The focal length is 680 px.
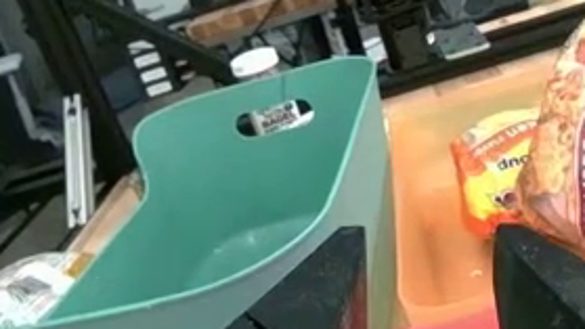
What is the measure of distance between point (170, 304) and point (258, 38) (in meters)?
1.478

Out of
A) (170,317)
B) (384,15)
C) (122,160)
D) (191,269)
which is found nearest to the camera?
(170,317)

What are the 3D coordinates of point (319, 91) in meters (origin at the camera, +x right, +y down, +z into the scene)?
(0.020, -0.049, 0.459)

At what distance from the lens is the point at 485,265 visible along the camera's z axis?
1.349ft

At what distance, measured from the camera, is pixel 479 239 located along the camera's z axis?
0.438 metres

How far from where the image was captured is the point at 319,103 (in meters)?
0.465

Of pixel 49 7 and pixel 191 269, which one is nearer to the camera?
pixel 191 269

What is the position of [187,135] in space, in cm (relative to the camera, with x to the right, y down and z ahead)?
(-7.3, -2.1, 50.3)

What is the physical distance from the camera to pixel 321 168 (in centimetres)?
48.9

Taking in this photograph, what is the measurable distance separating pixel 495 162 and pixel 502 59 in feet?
1.149

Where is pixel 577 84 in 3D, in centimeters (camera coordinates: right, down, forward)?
(16.5, -4.6, 37.5)

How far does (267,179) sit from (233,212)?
0.119ft

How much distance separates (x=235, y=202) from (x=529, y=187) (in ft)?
0.740

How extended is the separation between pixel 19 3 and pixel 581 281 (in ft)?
2.573

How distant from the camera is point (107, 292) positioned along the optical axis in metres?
0.438

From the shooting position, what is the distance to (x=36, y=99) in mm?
885

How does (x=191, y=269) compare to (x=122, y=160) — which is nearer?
(x=191, y=269)

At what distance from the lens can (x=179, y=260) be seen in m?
0.489

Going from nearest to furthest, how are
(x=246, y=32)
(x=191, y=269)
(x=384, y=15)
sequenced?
(x=191, y=269) < (x=384, y=15) < (x=246, y=32)

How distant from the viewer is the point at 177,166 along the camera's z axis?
502 millimetres

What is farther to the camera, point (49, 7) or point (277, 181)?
point (49, 7)

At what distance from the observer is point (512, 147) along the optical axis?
42.0 cm

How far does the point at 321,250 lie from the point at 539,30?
2.394ft
